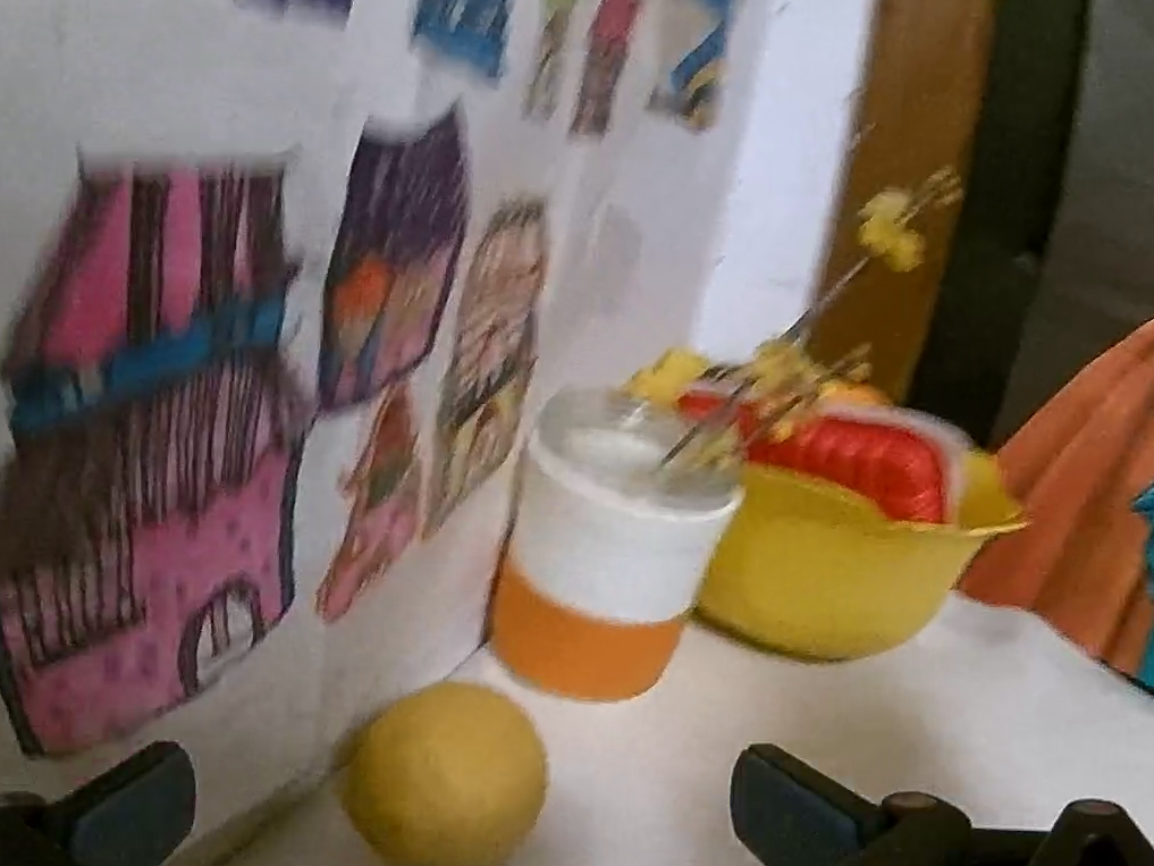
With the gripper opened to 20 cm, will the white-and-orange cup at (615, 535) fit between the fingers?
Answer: Yes.
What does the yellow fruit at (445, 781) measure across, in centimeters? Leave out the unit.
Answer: 6.0
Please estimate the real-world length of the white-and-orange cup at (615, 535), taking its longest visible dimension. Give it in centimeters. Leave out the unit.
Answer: 12.4
